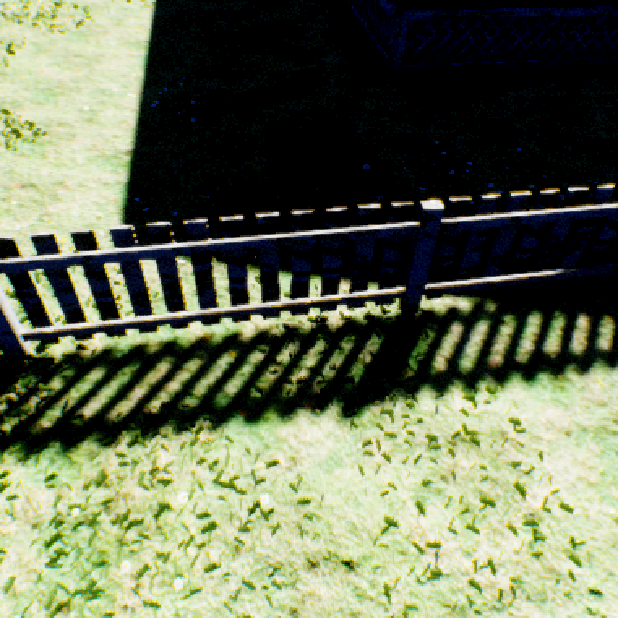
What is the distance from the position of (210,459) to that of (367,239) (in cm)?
214

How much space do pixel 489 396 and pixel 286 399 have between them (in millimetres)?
1726

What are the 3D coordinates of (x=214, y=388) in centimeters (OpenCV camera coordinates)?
(-79, 63, 454)

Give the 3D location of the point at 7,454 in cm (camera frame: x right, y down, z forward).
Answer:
(-219, 103, 404)

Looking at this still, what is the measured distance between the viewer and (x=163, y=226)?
155 inches

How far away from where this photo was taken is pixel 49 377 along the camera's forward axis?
15.0 feet

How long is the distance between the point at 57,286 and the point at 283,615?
2.86 metres

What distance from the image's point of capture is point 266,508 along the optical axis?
3.92m

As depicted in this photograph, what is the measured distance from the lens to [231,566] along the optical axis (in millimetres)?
3681

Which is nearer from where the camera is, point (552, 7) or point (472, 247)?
point (472, 247)

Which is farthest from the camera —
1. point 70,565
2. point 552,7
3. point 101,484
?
point 552,7

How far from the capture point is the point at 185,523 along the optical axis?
3.85 meters

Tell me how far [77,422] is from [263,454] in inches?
59.3

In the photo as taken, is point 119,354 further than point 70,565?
Yes

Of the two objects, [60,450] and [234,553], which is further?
[60,450]

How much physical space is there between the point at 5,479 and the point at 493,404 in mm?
3798

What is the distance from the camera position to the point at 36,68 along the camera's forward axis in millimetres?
8487

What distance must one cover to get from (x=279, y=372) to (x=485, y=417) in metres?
1.76

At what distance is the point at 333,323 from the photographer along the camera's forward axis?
16.5 feet

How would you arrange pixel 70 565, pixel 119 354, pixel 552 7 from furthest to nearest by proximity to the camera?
pixel 552 7 → pixel 119 354 → pixel 70 565

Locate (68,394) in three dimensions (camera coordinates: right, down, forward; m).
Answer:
(-1.97, 0.67, 4.47)

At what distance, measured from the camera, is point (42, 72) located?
8.38 meters

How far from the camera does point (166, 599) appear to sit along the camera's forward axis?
3.56m
